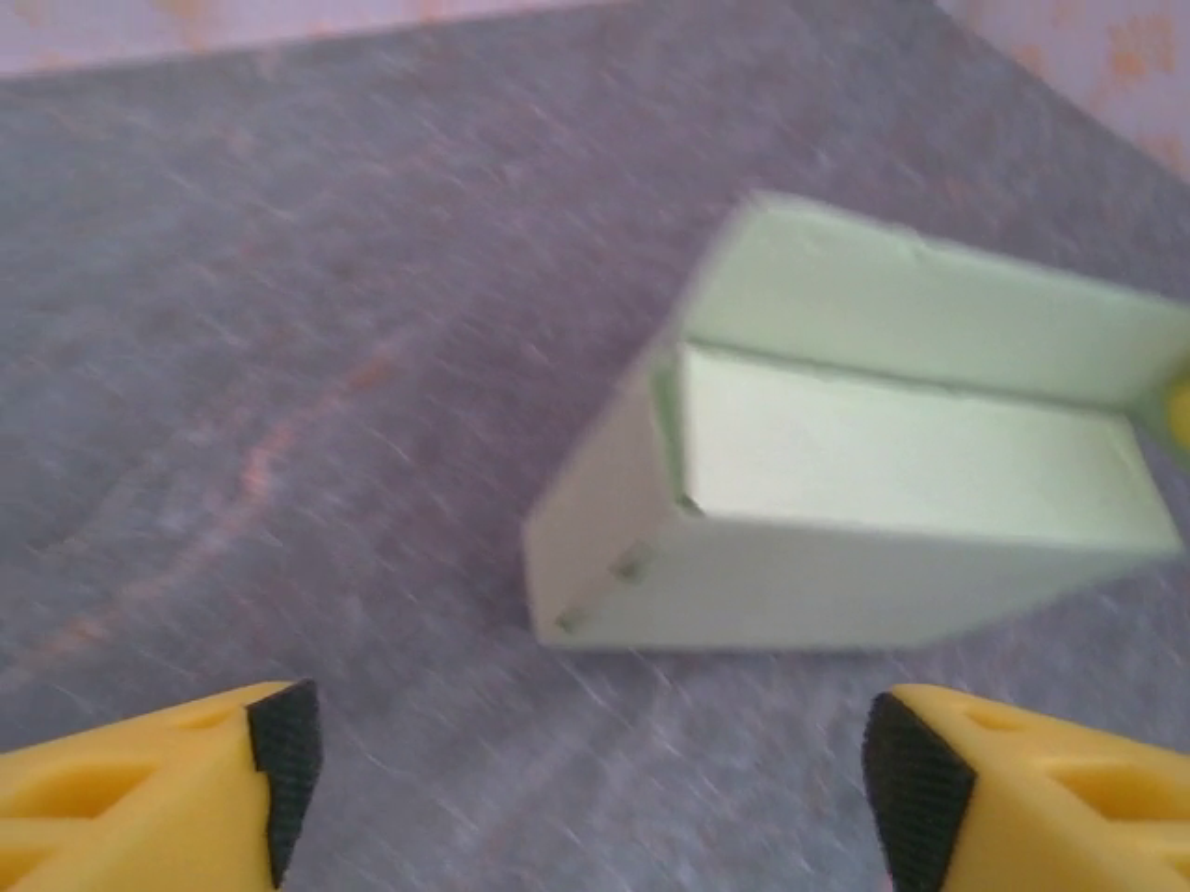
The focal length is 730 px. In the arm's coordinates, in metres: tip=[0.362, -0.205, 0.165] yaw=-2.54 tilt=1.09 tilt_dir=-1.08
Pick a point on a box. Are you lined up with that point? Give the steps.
Box: pixel (856, 465)
Spot straight below the gripper: (492, 859)
Offset right in the image ≈ 0.065 m
Offset up in the image ≈ 0.066 m
Image right, in the arm's axes = (cos(yaw), sin(yaw)) = (cos(-2.54), sin(-2.54)) = (-0.824, -0.566)
Image up, in the arm's axes = (-sin(yaw), cos(yaw)) = (0.566, -0.824)
Move = offset right × image right + offset up × image up = 0.065 × (-0.824, -0.566) + 0.066 × (0.566, -0.824) = (-0.016, -0.091) m
Target = tip + move = (0.362, -0.205) + (-0.016, -0.091) = (0.346, -0.296) m
Distance to move = √((-0.016)² + (-0.091)²) = 0.092 m
Lined up (within 0.02 m)? 0.092 ≥ 0.02, so no
